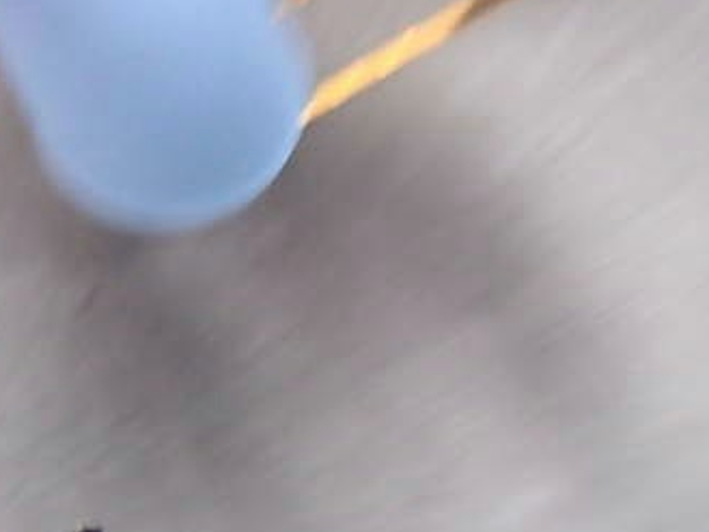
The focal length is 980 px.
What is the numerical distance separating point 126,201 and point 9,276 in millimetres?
70

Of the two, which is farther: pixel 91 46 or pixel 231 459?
pixel 231 459

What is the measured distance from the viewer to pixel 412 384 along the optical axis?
33.4cm

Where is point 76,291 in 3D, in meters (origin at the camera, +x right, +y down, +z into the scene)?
(-0.097, 0.010, 0.353)

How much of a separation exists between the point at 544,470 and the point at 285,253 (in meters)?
0.12

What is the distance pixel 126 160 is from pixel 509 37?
156 mm

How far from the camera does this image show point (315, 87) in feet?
1.21

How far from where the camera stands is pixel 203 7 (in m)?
0.24

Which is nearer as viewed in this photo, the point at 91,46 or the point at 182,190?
the point at 91,46

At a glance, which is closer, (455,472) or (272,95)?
(272,95)

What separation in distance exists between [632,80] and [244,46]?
16.6 centimetres

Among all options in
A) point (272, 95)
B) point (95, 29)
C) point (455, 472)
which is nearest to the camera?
point (95, 29)

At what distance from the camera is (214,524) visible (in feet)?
1.07

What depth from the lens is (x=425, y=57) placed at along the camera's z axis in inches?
14.48

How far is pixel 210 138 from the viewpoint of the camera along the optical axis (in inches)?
10.99

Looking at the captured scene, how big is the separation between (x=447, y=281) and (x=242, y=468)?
9.6cm

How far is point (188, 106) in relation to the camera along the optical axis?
263 mm

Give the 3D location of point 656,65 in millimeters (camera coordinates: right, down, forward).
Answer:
(111, -74, 362)

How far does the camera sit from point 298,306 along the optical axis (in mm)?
346

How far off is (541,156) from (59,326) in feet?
0.59

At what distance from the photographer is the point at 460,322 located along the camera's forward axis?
0.34 metres

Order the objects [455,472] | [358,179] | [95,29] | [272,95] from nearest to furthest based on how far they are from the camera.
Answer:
[95,29] → [272,95] → [455,472] → [358,179]

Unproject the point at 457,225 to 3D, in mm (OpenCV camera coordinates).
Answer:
(37, -15, 350)
